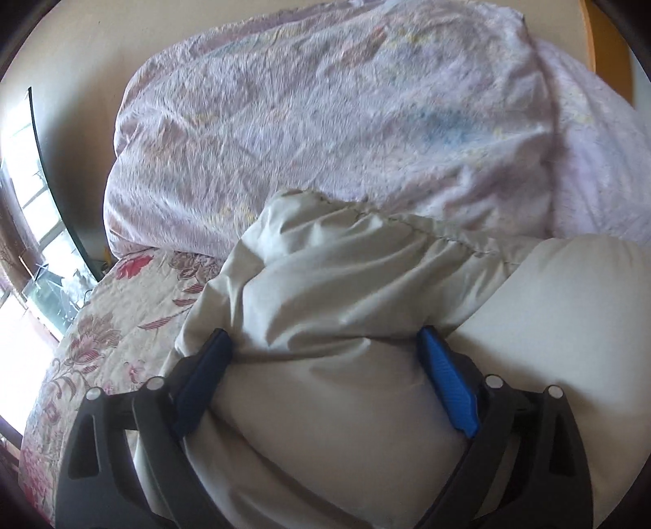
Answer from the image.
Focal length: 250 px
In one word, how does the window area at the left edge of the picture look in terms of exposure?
Overexposed
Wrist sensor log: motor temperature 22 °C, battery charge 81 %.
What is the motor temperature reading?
22 °C
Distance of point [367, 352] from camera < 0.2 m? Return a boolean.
true
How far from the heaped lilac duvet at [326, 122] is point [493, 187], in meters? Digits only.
0.16
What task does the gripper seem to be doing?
It seems to be handling a puffy, cream-coloured piece of fabric on a bed or sofa.
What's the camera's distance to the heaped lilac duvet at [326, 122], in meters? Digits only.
0.20
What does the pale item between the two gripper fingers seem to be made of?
It seems to be made of a smooth, padded fabric.
